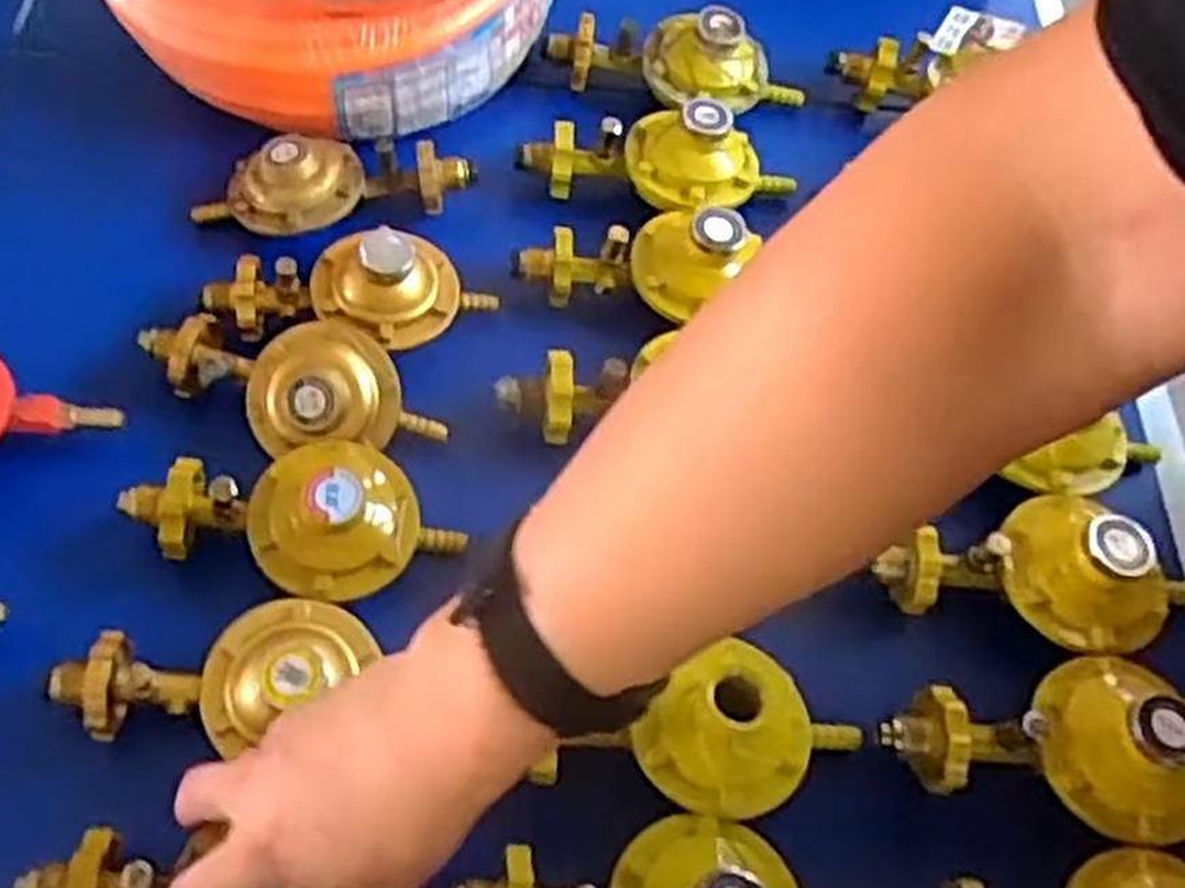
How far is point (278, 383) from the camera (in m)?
0.578
